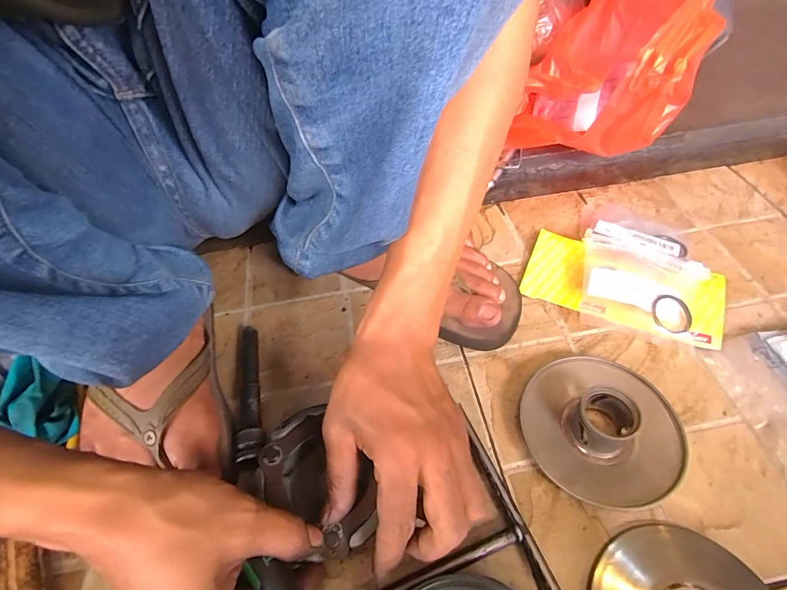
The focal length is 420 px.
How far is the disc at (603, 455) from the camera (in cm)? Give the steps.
Endpoints: (521, 433), (685, 433)
Real span ≈ 12.5 cm
Span in pixels = 685 - 521 = 164 px
Depth = focal length * real span / span in pixels = 420 * 12.5 / 164 = 32.0 cm
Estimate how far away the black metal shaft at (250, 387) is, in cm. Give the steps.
Endpoints: (249, 326), (249, 463)
Real span ≈ 11.9 cm
Span in pixels = 463 - 326 = 137 px
Depth = focal length * real span / span in pixels = 420 * 11.9 / 137 = 36.5 cm
